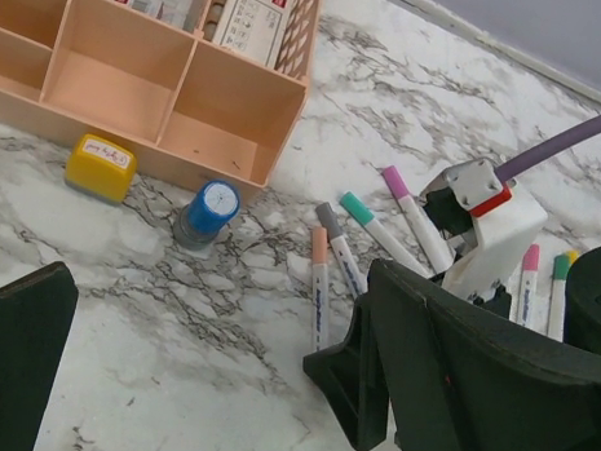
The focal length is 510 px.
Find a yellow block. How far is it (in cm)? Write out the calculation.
Position in the image: (101, 168)
Edge pixels: (71, 155), (131, 181)
Size in the image = sqrt((131 - 71)^2 + (181 - 155)^2) = 65 px
Physical size ≈ 4.0 cm
Distance from the camera = focal length * physical size / size in the image = 510 * 4.0 / 65 = 31.4 cm
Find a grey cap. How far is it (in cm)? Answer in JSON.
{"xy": [325, 213], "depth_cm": 41.9}
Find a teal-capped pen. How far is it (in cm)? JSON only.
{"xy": [350, 202], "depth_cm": 43.1}
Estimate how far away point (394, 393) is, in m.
0.127
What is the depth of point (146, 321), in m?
0.343
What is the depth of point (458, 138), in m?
0.522
